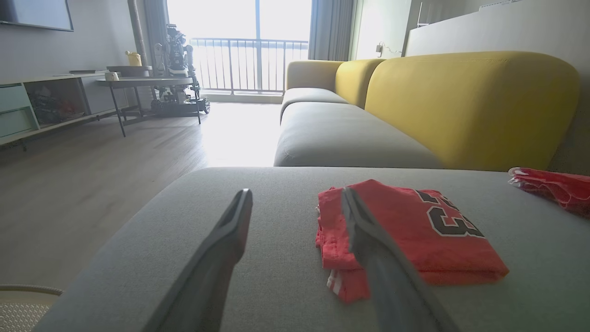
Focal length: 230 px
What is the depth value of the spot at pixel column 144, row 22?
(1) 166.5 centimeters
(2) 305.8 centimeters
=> (2) 305.8 centimeters
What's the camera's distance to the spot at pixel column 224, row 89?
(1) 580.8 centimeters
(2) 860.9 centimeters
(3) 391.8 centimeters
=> (3) 391.8 centimeters
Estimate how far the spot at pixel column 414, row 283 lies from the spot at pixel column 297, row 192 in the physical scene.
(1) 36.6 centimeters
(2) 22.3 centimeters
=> (1) 36.6 centimeters
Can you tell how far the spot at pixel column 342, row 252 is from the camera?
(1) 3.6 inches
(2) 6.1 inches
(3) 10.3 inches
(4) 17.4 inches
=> (3) 10.3 inches
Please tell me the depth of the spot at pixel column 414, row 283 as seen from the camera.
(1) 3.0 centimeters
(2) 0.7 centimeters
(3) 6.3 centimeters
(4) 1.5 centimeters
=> (3) 6.3 centimeters
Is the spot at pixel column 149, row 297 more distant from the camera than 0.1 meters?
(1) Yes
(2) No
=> (1) Yes
